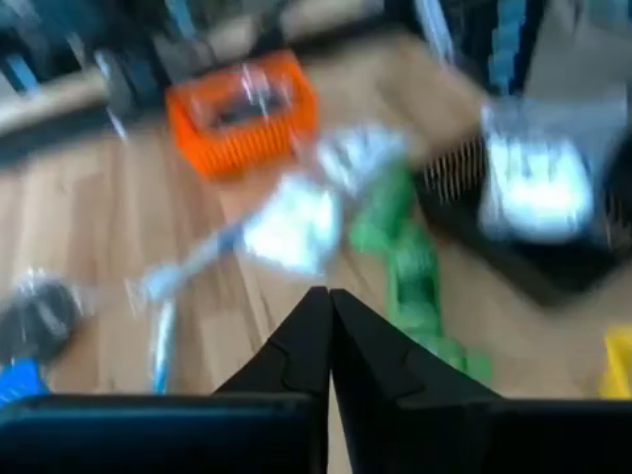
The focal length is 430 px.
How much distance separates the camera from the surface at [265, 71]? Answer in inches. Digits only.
19

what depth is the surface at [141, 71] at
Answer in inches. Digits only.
21

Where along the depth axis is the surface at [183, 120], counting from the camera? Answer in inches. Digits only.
18

